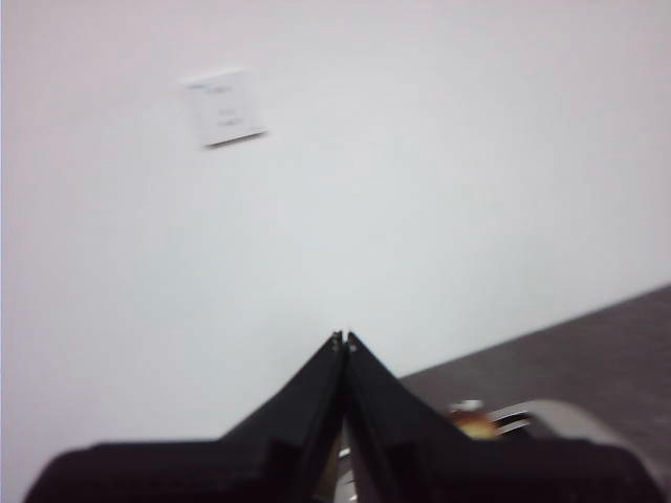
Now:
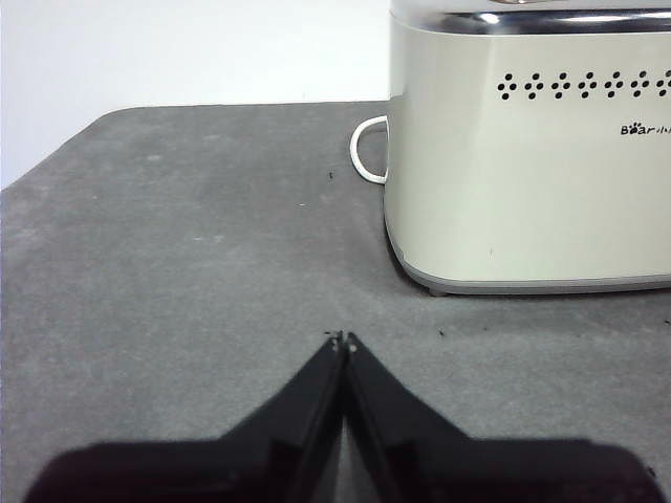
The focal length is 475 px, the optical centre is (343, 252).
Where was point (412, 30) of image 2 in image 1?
out of view
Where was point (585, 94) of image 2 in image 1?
out of view
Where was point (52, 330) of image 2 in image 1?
out of view
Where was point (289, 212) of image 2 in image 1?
out of view
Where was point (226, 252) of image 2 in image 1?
out of view
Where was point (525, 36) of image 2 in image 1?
out of view
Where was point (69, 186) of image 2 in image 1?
out of view
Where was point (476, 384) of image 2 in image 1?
out of view
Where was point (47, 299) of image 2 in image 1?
out of view
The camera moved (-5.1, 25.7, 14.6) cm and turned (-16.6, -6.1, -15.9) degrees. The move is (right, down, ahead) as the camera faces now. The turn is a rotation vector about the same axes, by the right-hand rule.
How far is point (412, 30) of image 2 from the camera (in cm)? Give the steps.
Same point in image 1: out of view, so can't triangulate
Estimated depth ~ 25.2 cm
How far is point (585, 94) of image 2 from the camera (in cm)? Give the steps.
Same point in image 1: out of view, so can't triangulate
Estimated depth ~ 24.1 cm
